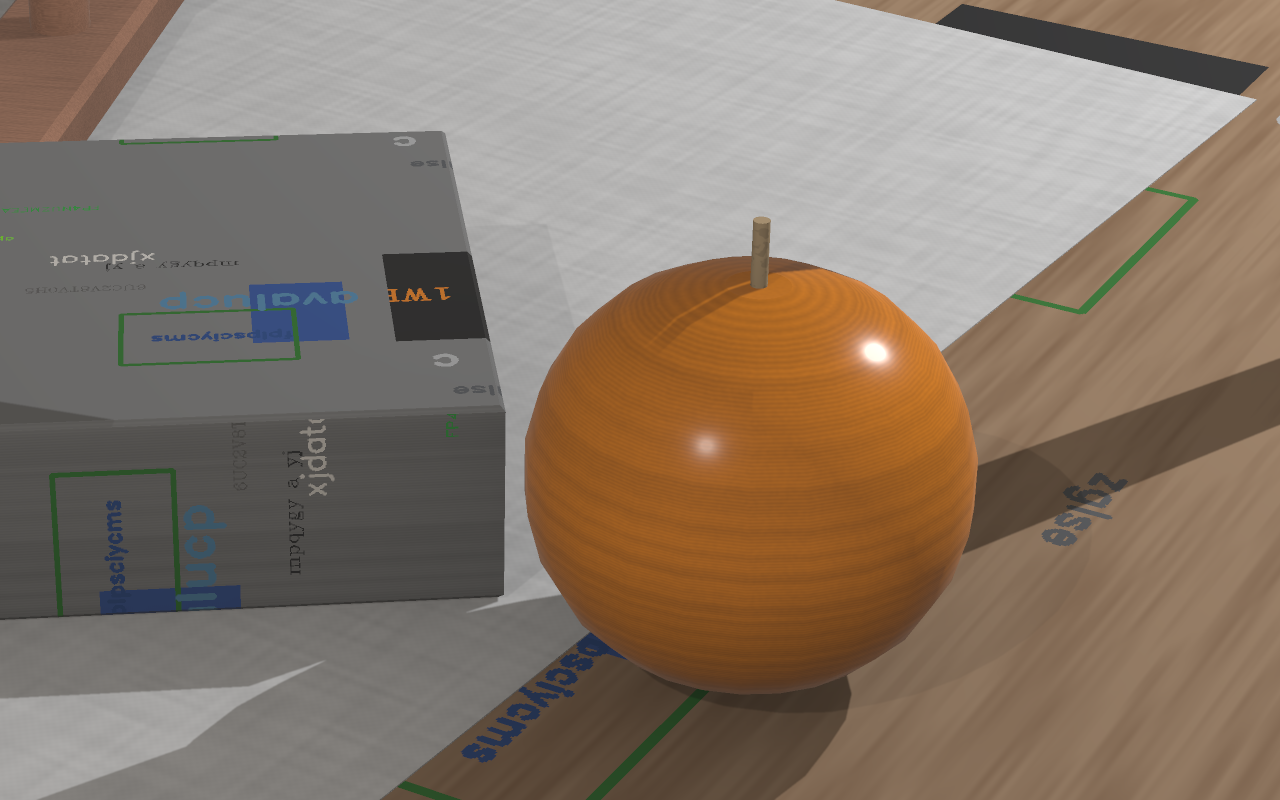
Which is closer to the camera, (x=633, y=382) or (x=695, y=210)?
(x=633, y=382)

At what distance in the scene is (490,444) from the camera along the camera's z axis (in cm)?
50.5

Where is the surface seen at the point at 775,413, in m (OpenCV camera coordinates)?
(0.019, 0.002, 0.461)

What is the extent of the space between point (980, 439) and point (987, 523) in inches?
1.16

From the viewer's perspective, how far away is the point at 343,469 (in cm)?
50.4

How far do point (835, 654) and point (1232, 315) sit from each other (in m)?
0.17

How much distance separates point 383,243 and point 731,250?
10.2 cm

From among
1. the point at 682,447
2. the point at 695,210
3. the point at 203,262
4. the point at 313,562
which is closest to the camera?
the point at 682,447

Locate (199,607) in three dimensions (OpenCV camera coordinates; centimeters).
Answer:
(-6.7, 3.2, 51.1)

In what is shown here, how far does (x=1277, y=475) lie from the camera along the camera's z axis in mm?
561

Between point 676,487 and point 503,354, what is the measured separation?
138mm

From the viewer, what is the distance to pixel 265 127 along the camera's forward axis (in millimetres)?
683

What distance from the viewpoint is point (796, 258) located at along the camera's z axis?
2.077ft

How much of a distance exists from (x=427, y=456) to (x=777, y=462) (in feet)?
0.22

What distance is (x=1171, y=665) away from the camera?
1.661ft

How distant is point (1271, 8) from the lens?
2.500 feet

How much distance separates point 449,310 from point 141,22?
0.20 metres

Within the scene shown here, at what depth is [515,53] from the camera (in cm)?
72.4

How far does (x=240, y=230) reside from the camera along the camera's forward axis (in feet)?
1.83

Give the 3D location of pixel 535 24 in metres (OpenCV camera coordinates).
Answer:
(-0.023, -0.083, 0.740)

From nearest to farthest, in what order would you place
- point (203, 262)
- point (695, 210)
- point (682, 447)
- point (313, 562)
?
point (682, 447)
point (313, 562)
point (203, 262)
point (695, 210)

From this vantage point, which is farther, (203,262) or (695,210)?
(695,210)
